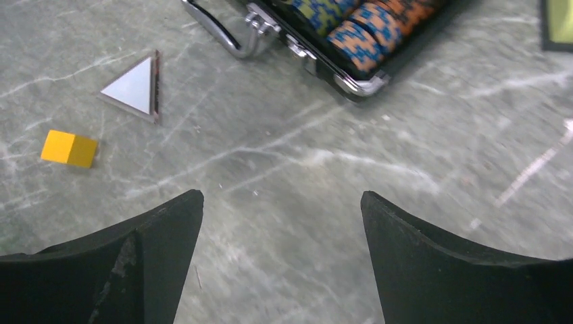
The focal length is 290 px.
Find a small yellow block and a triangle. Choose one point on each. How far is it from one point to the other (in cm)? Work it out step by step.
Small yellow block: pixel (68, 148), depth ~ 23.3 cm
Triangle: pixel (130, 92), depth ~ 25.8 cm
Gap in the image plane ~ 6.2 cm
Depth gap = 25.8 - 23.3 = 2.5 cm
Straight-line distance = sqrt(gap in the image plane**2 + depth gap**2) = sqrt(6.2**2 + 2.5**2) = 6.7 cm
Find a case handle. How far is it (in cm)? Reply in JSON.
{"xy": [261, 23], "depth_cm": 22.5}
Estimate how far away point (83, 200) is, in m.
0.25
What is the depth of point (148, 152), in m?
0.25
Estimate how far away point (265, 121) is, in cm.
24.4
